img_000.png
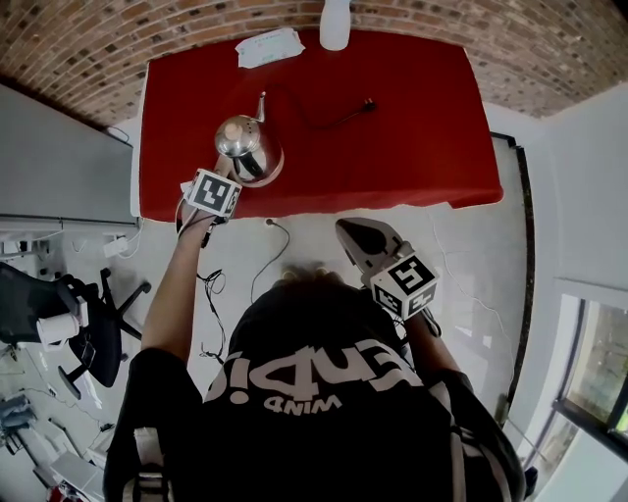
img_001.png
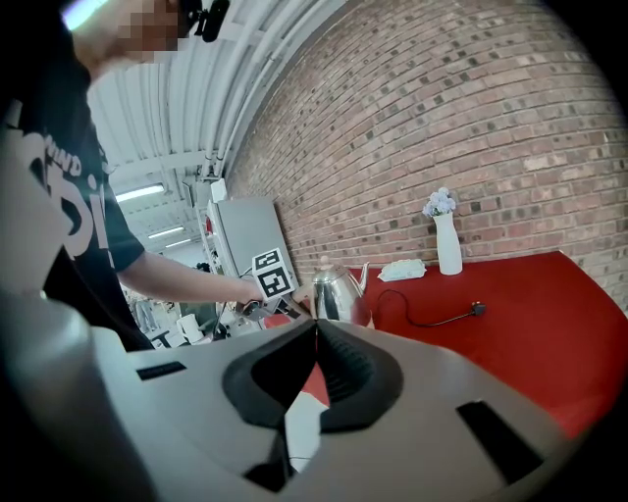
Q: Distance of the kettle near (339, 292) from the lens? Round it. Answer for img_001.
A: 0.34 m.
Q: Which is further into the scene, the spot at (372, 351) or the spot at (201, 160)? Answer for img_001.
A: The spot at (201, 160).
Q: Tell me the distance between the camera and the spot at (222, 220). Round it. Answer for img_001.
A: 1.03 m.
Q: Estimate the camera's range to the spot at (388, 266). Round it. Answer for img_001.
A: 0.66 m.
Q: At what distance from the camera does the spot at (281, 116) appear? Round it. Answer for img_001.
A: 1.01 m.
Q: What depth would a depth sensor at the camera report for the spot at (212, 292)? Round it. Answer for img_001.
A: 0.25 m.
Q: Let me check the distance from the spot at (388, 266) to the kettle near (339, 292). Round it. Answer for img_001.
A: 0.44 m.
